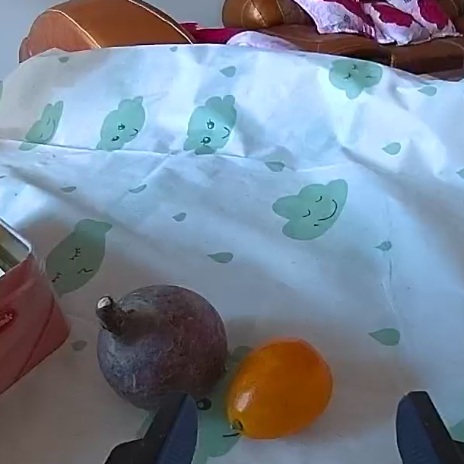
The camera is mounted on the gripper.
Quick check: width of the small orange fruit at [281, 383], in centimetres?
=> 3.6 centimetres
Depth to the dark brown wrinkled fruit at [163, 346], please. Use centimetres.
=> 15.4 centimetres
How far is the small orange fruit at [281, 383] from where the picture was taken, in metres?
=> 0.155 metres
